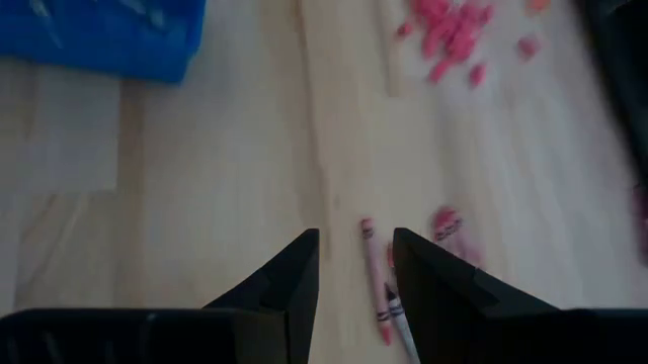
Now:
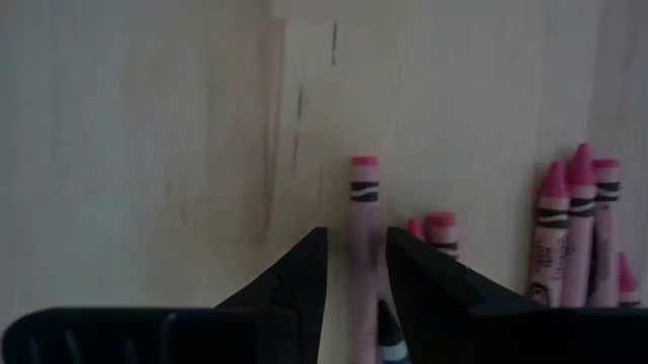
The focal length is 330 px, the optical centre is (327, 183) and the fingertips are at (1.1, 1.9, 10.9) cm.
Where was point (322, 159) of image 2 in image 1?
[350, 221]
